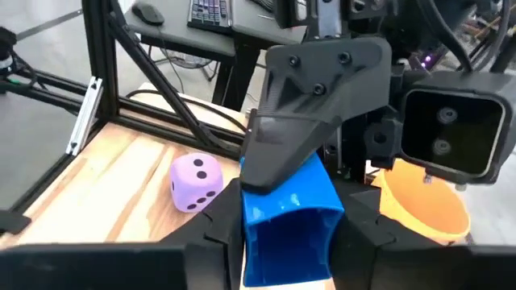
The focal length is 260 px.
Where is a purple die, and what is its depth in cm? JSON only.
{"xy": [196, 169], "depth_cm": 44.9}
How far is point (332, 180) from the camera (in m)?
0.146
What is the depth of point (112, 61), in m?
0.479
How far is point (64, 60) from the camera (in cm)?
195.8
